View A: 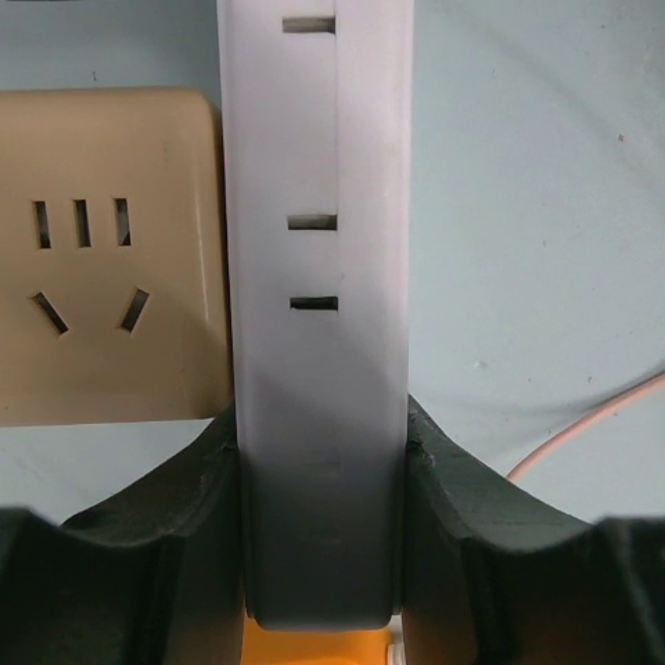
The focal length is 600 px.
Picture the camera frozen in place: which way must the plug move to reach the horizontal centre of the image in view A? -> right
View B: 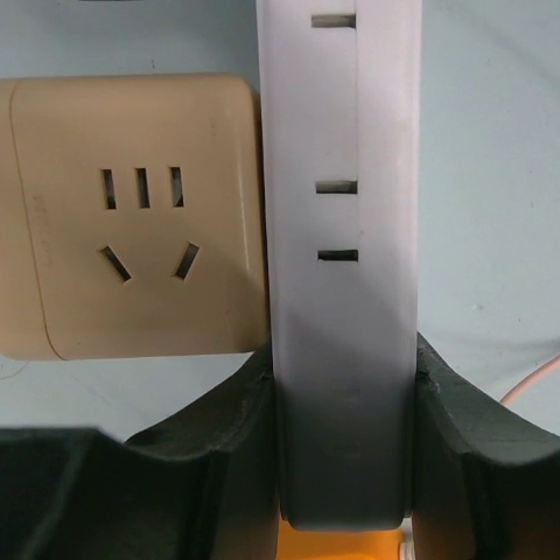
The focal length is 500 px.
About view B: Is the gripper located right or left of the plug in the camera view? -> right
